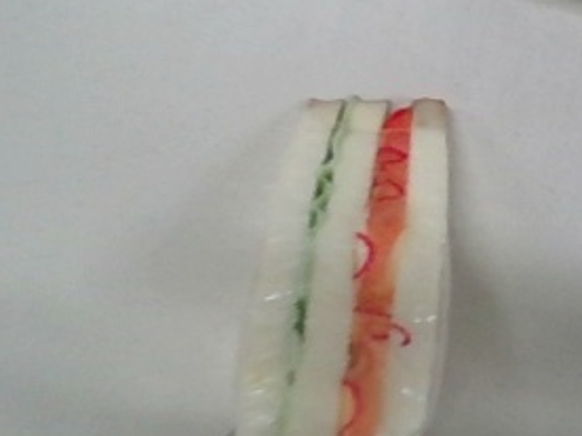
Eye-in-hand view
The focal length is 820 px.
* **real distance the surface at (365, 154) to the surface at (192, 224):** 7.9 centimetres
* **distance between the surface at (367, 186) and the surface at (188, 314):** 9.9 centimetres
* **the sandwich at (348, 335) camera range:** 20.0 centimetres
